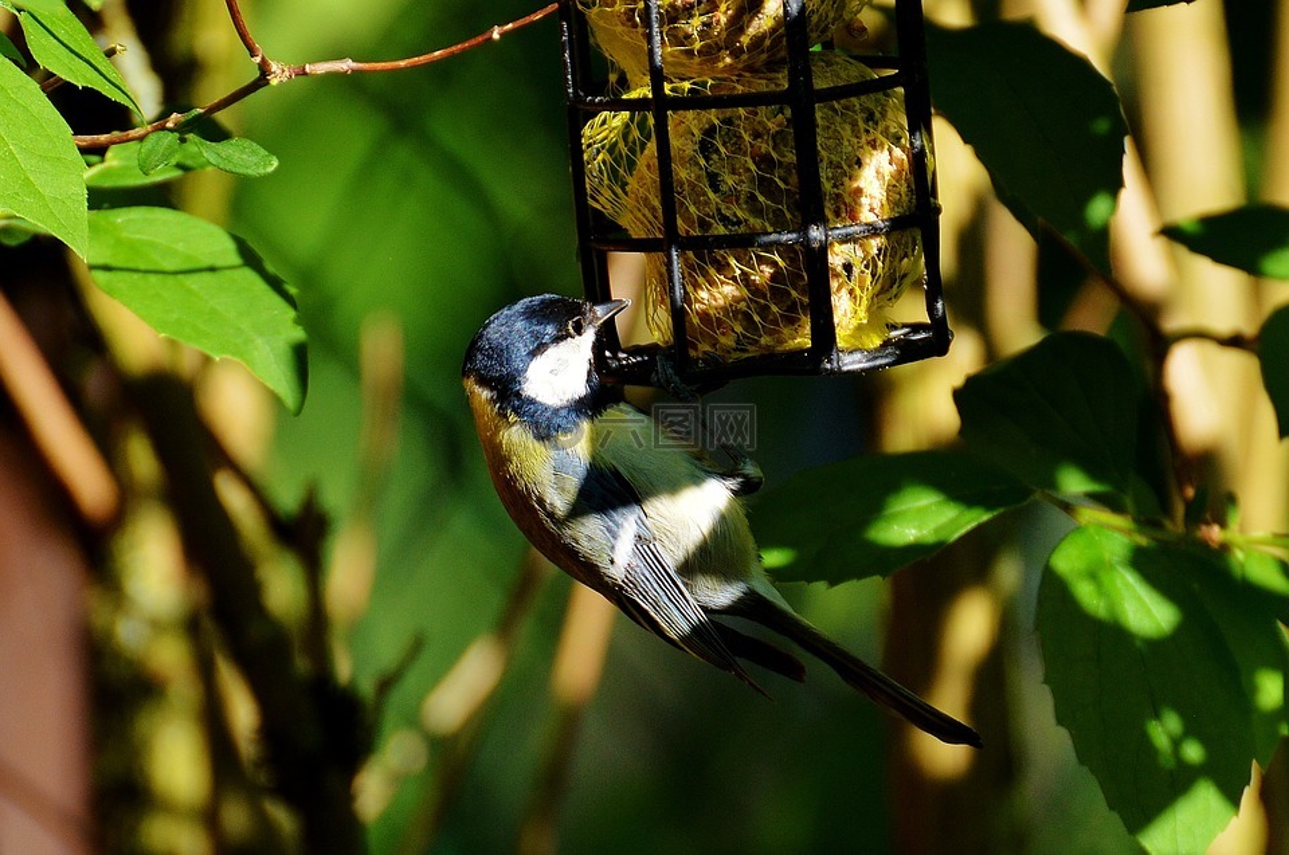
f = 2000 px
Q: the yellow mesh net seen at (766,202) broader than 5 centimetres
A: yes
Q: Can you tell me which is farther away, the great tit or the green leaf seen at (878,512)?
A: the great tit
Q: depth from camera for the yellow mesh net seen at (766,202)
A: 37.9 centimetres
Q: Can you estimate how wide the great tit actually is?
A: 3.9 centimetres
Q: Next, the distance between the great tit seen at (639,504) and the green leaf seen at (878,512).
A: 10.5 centimetres
